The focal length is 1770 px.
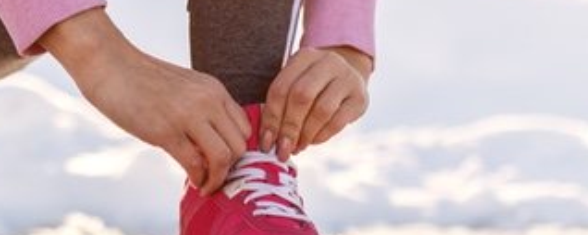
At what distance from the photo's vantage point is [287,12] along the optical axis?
1.61 meters

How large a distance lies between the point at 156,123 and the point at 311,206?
7.14ft

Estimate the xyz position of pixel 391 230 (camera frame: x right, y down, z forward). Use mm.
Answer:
(175, 204, 3216)

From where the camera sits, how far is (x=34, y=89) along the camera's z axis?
4146 mm

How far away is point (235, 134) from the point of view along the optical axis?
138 cm

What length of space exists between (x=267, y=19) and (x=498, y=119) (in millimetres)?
3728

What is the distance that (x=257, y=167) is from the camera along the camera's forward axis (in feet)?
4.96

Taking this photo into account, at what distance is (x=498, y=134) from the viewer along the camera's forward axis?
16.0ft

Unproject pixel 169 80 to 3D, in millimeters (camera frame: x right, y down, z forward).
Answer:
(-95, -28, 1350)

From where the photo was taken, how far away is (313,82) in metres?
1.42

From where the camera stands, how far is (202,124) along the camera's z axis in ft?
4.44

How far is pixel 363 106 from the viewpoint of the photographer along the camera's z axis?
1.47 metres

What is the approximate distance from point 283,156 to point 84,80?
0.20 meters

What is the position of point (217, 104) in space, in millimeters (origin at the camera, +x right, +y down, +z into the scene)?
(-59, -10, 1356)

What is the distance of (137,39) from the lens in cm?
577

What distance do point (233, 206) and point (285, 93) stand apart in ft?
0.39
